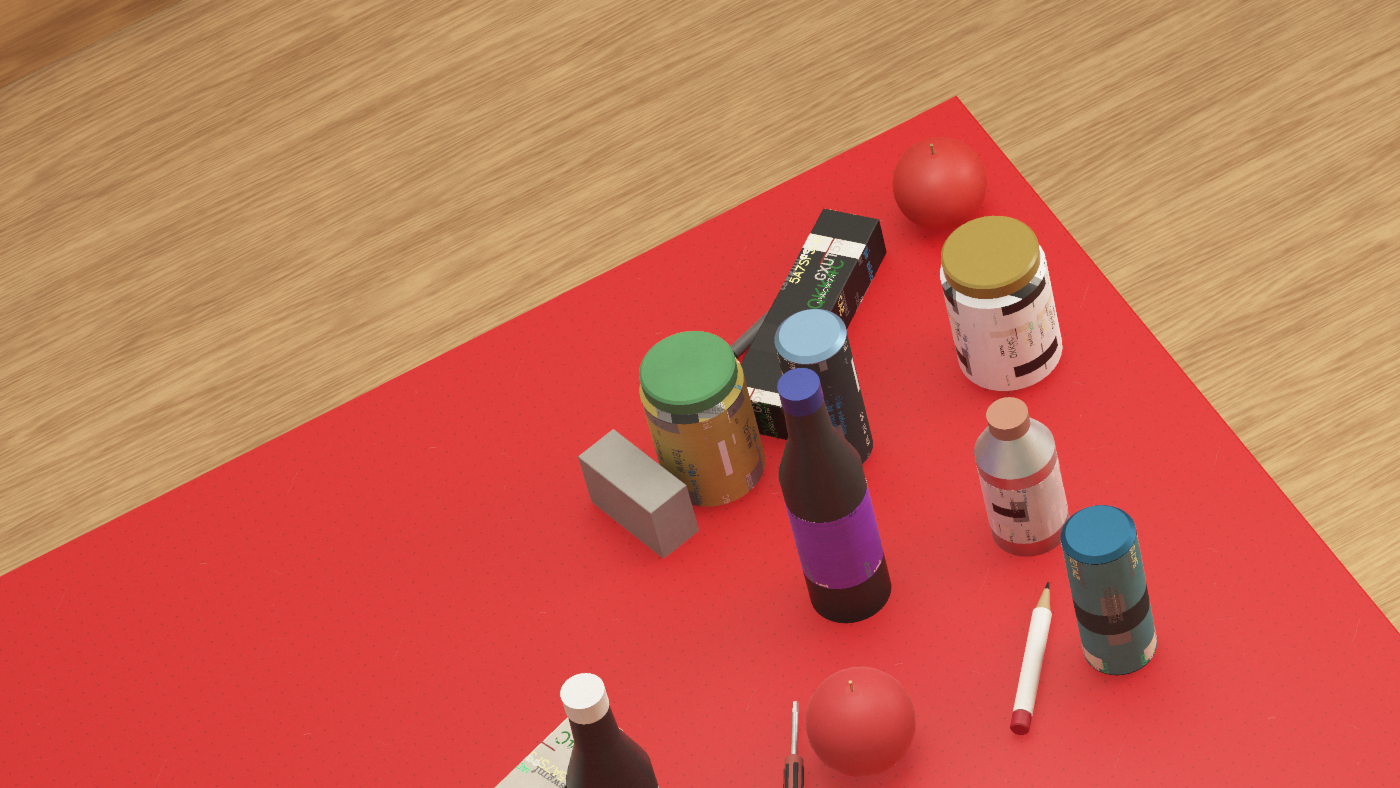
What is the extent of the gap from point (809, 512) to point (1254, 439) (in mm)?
1012

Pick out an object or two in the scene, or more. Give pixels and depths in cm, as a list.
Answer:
- can (1109, 589): 372.9 cm

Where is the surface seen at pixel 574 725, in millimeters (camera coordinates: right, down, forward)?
(-84, 222, 3596)

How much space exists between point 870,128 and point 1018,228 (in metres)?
1.114

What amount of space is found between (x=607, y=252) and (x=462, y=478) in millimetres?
987

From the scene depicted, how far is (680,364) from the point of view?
391.2 centimetres

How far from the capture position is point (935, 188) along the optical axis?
407.0 cm

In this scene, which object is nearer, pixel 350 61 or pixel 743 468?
pixel 743 468

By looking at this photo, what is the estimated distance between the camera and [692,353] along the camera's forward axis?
3917 millimetres

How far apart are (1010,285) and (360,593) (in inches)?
21.03

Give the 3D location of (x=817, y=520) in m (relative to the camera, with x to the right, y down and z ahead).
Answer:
(0.083, 0.089, 3.796)

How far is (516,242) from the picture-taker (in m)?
5.033

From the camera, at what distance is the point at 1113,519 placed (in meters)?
3.726

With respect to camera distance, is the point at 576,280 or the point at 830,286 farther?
the point at 576,280

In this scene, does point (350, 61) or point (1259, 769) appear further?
point (350, 61)

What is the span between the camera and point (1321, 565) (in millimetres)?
3839

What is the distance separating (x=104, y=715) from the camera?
395.1 centimetres

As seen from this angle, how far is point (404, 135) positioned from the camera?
202.88 inches
